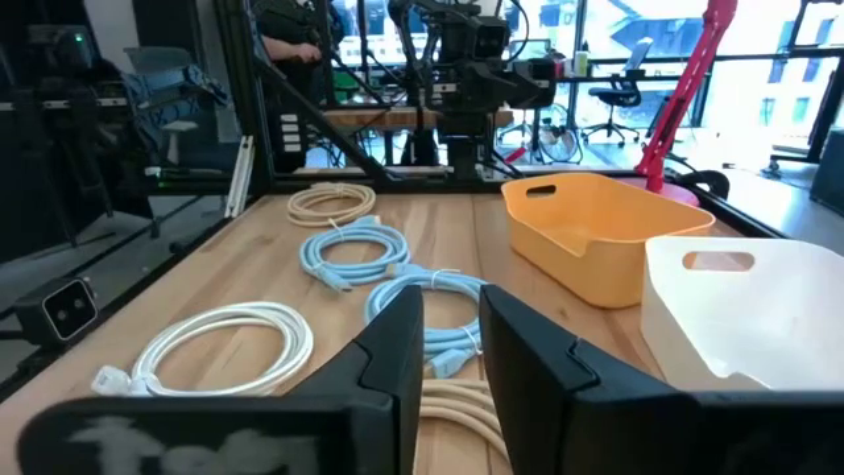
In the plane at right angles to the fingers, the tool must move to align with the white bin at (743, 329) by two hundred sixty-five millimetres right and one hundred forty-seven millimetres down.
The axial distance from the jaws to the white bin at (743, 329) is two hundred sixteen millimetres.
